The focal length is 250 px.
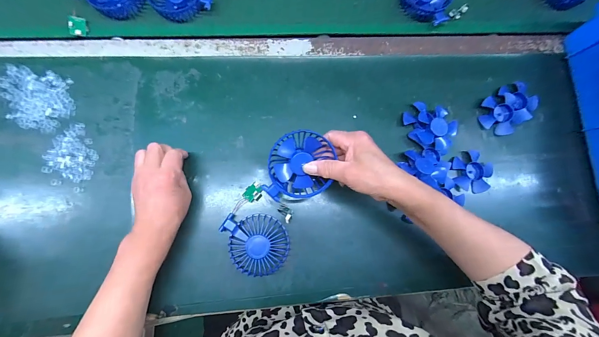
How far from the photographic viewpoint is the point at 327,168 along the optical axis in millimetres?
321

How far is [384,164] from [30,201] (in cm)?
50.3

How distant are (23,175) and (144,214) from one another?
0.223 metres

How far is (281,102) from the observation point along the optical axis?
420 millimetres

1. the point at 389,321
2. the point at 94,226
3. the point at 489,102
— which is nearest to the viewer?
the point at 389,321

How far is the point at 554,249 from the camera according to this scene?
0.463 meters

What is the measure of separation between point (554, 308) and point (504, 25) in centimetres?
49.7

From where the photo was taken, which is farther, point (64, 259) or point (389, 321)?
point (64, 259)

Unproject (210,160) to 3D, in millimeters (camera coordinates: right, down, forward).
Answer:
(-140, -13, 396)

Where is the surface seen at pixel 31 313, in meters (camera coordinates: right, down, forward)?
(-0.384, 0.208, 0.362)

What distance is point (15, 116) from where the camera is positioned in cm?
37.4

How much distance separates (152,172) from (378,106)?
1.192 feet

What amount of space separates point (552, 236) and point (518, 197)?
3.93 inches

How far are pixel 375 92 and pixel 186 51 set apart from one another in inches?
12.88

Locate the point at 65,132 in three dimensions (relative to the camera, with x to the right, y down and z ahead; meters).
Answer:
(-0.354, -0.055, 0.380)

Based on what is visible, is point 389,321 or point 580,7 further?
point 580,7

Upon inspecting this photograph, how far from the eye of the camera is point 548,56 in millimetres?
460

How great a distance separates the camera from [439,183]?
15.70 inches

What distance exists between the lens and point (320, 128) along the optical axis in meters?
0.427

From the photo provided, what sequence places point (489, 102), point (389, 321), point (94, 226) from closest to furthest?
point (389, 321), point (94, 226), point (489, 102)

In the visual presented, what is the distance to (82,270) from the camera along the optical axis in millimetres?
378

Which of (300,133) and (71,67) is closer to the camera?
(300,133)

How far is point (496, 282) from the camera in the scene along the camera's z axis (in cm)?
30.1
